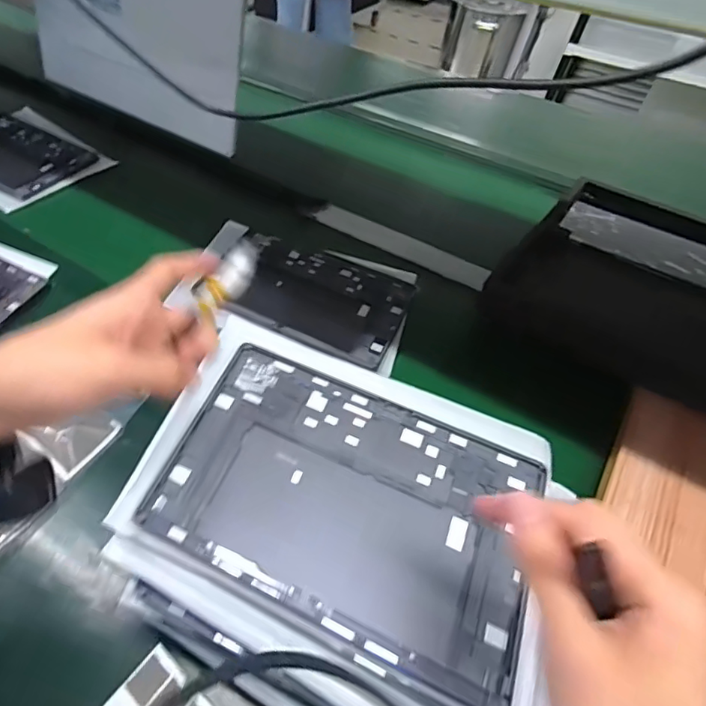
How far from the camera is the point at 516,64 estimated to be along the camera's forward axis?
8.269ft

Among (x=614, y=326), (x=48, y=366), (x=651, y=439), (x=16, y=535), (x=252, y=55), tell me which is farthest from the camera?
(x=252, y=55)

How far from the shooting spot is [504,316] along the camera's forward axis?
0.682 metres

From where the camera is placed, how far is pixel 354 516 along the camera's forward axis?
1.287ft

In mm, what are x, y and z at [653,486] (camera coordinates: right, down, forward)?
(270, 118, 555)

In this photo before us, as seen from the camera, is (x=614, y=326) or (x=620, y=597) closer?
(x=620, y=597)

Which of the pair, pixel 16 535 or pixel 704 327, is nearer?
pixel 16 535

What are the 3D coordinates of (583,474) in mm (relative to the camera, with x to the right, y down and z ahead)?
(231, 119, 609)

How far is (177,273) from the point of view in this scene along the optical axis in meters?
0.300

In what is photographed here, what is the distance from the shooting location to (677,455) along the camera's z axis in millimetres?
584

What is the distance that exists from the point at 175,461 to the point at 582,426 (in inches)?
18.29

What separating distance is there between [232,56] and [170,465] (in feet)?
1.761

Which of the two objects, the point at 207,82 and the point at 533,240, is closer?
the point at 207,82

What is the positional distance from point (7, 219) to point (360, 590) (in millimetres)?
683

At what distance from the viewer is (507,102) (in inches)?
84.35

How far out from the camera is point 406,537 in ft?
1.285

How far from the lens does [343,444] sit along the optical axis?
0.422 metres

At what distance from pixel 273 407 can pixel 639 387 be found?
0.425 metres

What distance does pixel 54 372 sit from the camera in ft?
0.765

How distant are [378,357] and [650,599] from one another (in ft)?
1.382

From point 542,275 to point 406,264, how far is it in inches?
6.79

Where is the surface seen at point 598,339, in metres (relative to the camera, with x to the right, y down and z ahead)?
(0.272, -0.021, 0.654)

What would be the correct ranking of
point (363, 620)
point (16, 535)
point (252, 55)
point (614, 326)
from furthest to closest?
point (252, 55), point (614, 326), point (16, 535), point (363, 620)
